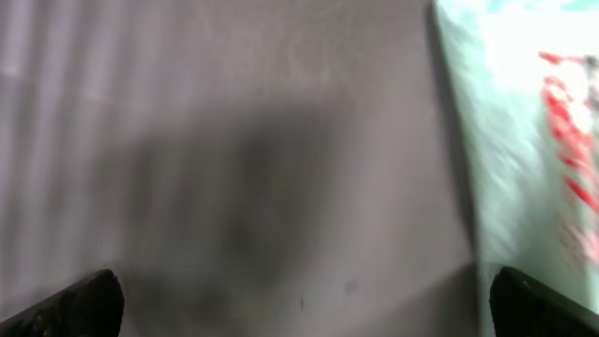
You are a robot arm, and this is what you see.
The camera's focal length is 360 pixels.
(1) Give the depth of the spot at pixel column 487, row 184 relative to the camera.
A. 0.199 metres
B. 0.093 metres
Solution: B.
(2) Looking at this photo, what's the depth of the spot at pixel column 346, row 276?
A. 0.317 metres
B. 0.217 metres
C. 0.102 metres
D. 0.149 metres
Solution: C.
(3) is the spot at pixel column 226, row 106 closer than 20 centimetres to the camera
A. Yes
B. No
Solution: A.
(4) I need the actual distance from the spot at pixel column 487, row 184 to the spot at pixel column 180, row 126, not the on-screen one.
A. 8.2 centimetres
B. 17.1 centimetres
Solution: A.
